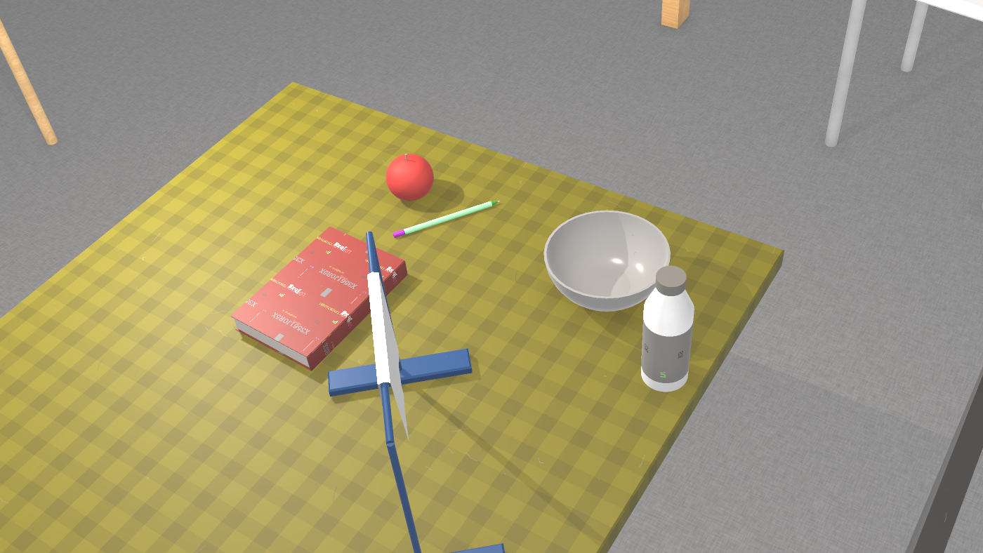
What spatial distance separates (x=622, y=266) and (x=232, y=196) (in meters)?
0.544

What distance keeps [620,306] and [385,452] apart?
306 millimetres

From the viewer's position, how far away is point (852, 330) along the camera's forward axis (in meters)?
2.036

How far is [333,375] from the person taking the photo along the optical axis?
45.13 inches

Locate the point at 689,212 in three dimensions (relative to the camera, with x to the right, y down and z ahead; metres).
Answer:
(0.447, -0.145, 2.313)

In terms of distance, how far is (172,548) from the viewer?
40.21 inches

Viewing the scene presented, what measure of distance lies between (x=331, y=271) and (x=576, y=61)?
167.6cm

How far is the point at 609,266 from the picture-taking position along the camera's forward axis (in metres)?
1.244

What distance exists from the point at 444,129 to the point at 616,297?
1.536 metres

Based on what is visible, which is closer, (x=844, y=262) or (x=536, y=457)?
(x=536, y=457)

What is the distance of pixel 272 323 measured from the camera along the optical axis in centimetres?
119.3

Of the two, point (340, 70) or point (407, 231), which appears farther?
point (340, 70)

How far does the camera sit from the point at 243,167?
1441 millimetres

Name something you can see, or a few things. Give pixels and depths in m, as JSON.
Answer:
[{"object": "bowl", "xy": [606, 259], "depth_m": 1.249}, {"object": "bottle", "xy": [667, 332], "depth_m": 1.041}]

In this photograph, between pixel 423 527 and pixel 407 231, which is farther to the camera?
pixel 407 231

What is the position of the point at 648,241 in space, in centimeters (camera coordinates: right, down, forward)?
(18.7, -4.1, 122.3)

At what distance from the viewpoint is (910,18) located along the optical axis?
278.4 centimetres

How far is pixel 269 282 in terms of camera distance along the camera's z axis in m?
1.240
